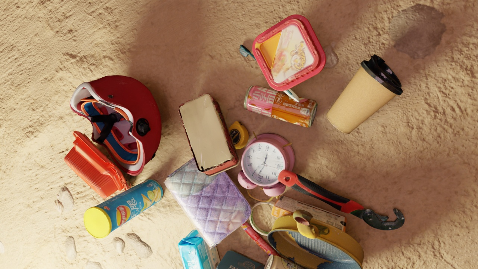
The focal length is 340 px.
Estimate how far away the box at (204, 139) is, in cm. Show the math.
Opposite edges: (194, 98), (221, 172)
Physical size across the view ≈ 17.2 cm
Apparent size = sqrt((221 - 194)^2 + (172 - 98)^2) = 79 px
Depth = focal length * physical size / apparent size = 340 * 17.2 / 79 = 74.0 cm
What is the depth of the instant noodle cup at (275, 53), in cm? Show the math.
Opposite edges: (260, 68), (317, 37)
Physical size across the view ≈ 12.6 cm
Apparent size = sqrt((317 - 260)^2 + (68 - 37)^2) = 65 px
Depth = focal length * physical size / apparent size = 340 * 12.6 / 65 = 65.9 cm
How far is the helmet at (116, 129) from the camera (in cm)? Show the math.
Opposite edges: (81, 83), (155, 155)
Physical size across the view ≈ 24.6 cm
Apparent size = sqrt((155 - 81)^2 + (155 - 83)^2) = 103 px
Depth = focal length * physical size / apparent size = 340 * 24.6 / 103 = 81.2 cm
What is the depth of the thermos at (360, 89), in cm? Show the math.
Opposite edges: (327, 118), (391, 70)
Physical size across the view ≈ 15.5 cm
Apparent size = sqrt((391 - 327)^2 + (118 - 70)^2) = 80 px
Depth = focal length * physical size / apparent size = 340 * 15.5 / 80 = 65.9 cm
